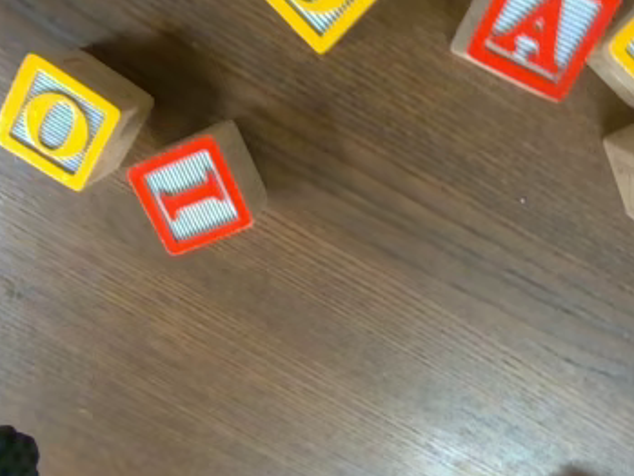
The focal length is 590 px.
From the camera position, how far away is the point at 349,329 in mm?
220

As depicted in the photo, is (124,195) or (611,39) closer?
(611,39)

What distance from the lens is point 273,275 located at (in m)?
0.21

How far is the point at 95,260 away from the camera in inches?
8.65

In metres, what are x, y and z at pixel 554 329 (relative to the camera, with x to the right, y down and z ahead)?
(0.087, 0.034, 0.213)

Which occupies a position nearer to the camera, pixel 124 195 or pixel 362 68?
pixel 362 68

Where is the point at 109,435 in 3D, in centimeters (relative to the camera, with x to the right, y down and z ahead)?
(-8.7, 8.3, 24.6)

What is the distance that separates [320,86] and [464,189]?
59mm

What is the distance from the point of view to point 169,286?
221 millimetres

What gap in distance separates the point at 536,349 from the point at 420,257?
5.7cm

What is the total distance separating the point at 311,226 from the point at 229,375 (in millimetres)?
70

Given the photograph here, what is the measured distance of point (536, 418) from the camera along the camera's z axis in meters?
0.23

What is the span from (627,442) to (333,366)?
11.9 cm

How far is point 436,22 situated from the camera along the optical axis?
0.600ft

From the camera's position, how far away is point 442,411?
0.23 meters

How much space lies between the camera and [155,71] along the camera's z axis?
0.20 meters

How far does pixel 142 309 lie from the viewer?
225mm

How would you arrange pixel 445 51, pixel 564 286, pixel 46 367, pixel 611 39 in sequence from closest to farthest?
pixel 611 39
pixel 445 51
pixel 564 286
pixel 46 367

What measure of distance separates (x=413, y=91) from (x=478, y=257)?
2.43 inches

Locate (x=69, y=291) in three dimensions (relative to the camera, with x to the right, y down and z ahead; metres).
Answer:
(-0.094, 0.020, 0.225)

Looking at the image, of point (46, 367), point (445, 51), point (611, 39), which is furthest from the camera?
point (46, 367)

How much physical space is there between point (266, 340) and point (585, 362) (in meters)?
0.12

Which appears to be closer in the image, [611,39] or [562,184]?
[611,39]
